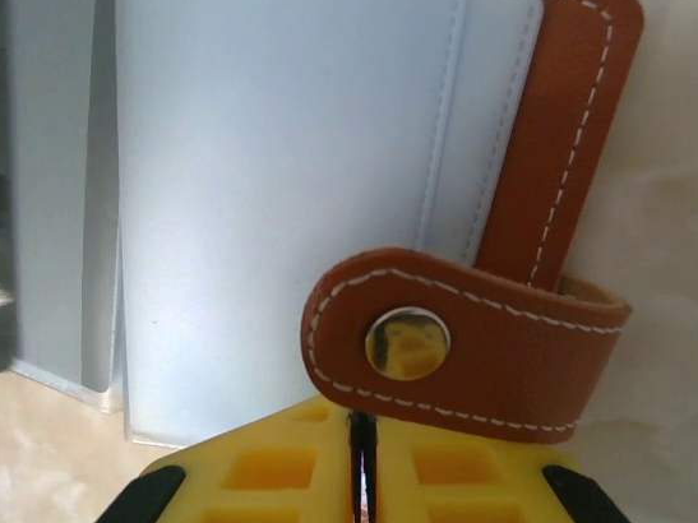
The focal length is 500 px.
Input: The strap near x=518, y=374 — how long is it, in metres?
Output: roughly 0.040 m
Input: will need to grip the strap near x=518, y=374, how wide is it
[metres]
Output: roughly 0.022 m
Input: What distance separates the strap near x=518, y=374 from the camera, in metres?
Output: roughly 0.065 m
